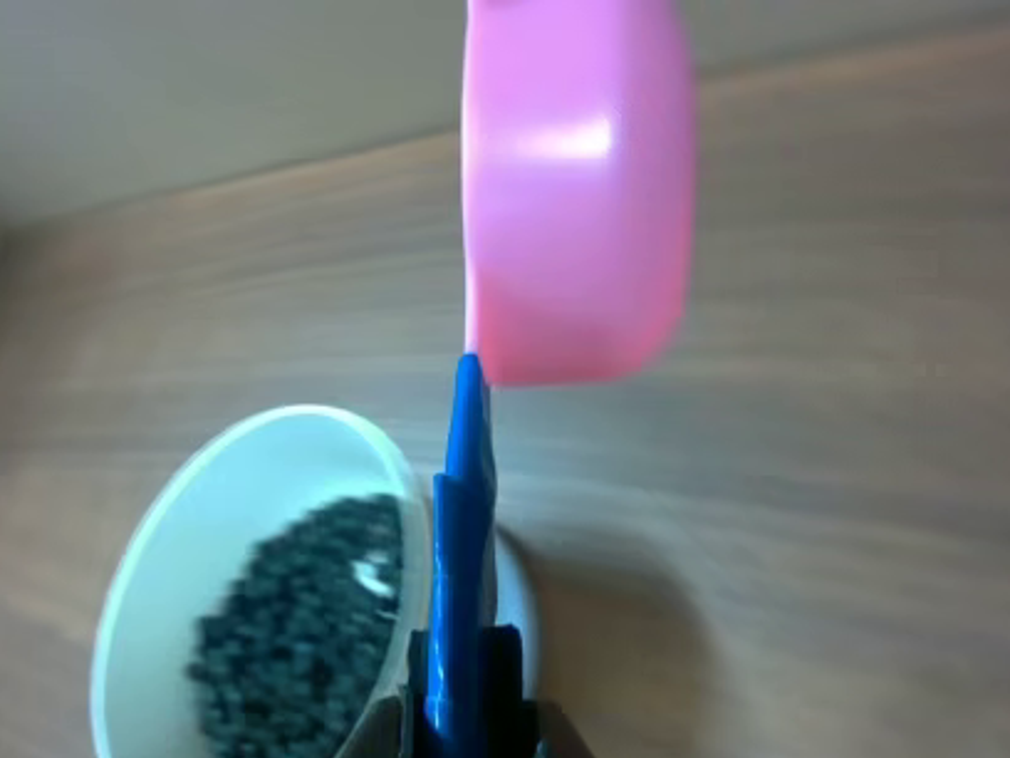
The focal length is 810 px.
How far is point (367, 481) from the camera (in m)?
0.36
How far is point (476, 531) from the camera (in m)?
0.10
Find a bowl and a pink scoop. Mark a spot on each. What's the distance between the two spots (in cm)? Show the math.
Bowl: pixel (303, 457), depth ~ 35.3 cm
Pink scoop: pixel (578, 152), depth ~ 11.5 cm
Offset across the image ~ 10.2 cm
Depth offset = 35.3 - 11.5 = 23.8 cm
Straight-line distance = sqrt(offset across the image**2 + depth offset**2) = sqrt(10.2**2 + 23.8**2) = 25.9 cm
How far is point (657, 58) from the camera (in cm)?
11.8
